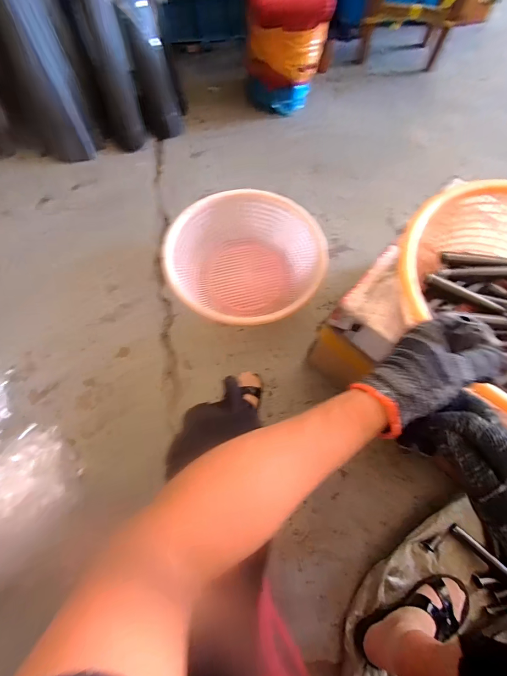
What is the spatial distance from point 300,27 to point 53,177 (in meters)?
0.91

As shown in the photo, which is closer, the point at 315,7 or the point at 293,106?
the point at 315,7

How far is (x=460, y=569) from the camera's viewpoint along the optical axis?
2.183ft

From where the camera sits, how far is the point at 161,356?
83.4 centimetres

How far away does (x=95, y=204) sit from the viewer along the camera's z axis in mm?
1014

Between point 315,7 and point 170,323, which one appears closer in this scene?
point 170,323

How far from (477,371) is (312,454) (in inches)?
6.28

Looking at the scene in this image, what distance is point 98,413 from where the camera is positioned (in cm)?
78.2

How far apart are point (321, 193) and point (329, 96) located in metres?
0.44

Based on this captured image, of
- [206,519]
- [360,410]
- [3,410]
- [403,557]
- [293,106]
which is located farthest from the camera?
[293,106]

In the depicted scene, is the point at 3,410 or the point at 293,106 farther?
the point at 293,106

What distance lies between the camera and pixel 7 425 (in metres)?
0.74

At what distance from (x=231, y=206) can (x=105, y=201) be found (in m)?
0.43

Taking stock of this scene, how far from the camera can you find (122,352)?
2.739 feet

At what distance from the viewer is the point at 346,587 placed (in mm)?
665

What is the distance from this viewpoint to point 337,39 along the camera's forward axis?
1312 millimetres

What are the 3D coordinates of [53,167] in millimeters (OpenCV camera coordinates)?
(-649, -552, 1043)

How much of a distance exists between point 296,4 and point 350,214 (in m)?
0.62

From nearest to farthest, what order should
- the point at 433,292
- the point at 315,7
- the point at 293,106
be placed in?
the point at 433,292, the point at 315,7, the point at 293,106

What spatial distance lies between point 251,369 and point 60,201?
809 millimetres

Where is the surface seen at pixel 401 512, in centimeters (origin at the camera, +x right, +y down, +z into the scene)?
(32.6, 38.5, 70.9)

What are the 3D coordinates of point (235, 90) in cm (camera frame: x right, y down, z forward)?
(-6.6, -88.2, 114.7)

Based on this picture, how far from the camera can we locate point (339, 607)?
0.65 m
